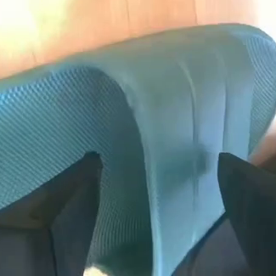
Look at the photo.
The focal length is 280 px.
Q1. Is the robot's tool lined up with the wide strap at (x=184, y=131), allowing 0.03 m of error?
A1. Yes

